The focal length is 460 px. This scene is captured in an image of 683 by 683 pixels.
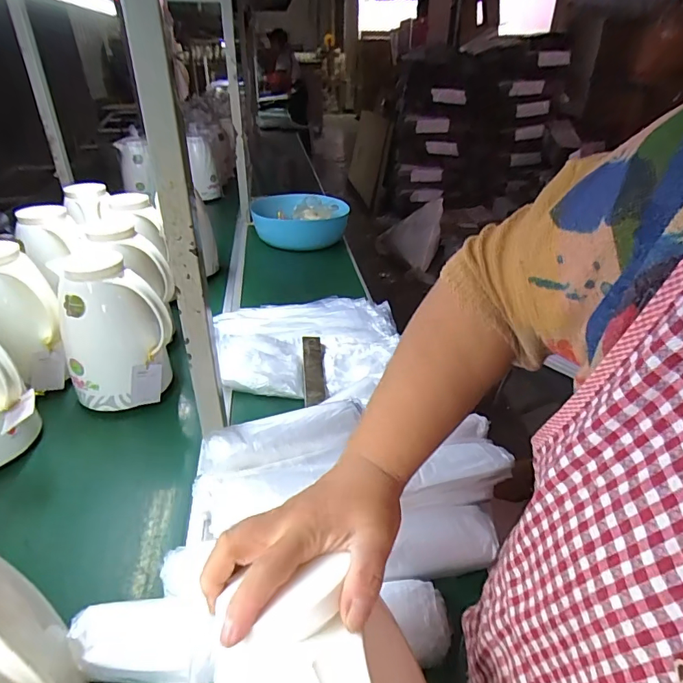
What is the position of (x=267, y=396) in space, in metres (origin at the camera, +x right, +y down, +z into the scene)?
(-0.136, 0.101, 0.843)

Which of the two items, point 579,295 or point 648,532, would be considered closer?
point 648,532

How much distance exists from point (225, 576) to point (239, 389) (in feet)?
1.84

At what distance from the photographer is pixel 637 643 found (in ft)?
0.61

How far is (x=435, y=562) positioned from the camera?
0.54 meters

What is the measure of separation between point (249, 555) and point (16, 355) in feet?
2.33

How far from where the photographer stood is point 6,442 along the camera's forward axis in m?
0.67

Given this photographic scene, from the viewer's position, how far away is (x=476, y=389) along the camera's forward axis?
1.205ft

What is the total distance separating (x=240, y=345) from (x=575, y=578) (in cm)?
76.2

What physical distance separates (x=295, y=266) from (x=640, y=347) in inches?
53.26

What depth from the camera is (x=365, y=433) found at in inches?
13.45

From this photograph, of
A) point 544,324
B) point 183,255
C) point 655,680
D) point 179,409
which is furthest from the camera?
point 179,409

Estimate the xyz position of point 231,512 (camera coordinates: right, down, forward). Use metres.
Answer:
(-0.130, 0.201, 0.537)

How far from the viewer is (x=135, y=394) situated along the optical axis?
0.78 m

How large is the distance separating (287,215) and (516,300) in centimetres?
136.8

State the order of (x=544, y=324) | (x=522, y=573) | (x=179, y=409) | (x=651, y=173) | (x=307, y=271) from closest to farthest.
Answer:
(x=651, y=173), (x=522, y=573), (x=544, y=324), (x=179, y=409), (x=307, y=271)

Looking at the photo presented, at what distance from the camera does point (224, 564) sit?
0.29 meters

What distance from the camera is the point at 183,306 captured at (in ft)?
1.70

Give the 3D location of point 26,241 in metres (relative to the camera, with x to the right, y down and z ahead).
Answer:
(-0.644, -0.205, 0.933)

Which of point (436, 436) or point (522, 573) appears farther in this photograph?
point (436, 436)

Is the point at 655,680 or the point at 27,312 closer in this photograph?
the point at 655,680

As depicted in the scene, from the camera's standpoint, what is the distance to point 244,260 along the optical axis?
56.23 inches

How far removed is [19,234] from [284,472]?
2.648 feet
